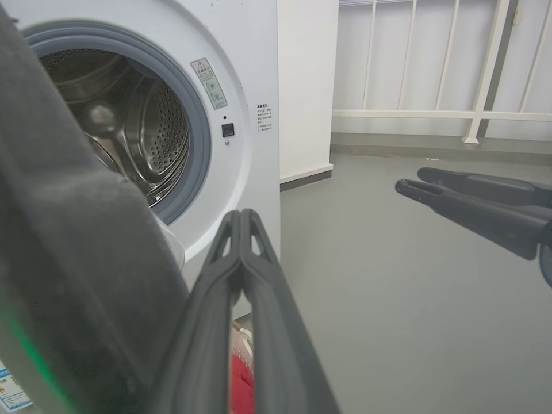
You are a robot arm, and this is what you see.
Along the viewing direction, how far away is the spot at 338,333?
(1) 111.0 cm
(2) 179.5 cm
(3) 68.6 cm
3
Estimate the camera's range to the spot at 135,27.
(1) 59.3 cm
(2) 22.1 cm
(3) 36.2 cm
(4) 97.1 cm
3
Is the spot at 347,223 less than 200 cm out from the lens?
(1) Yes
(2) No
1
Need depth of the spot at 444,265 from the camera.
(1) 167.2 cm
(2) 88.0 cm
2
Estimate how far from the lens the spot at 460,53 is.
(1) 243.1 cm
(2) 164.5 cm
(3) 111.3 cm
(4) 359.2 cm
2
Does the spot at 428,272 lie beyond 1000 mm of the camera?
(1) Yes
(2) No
2
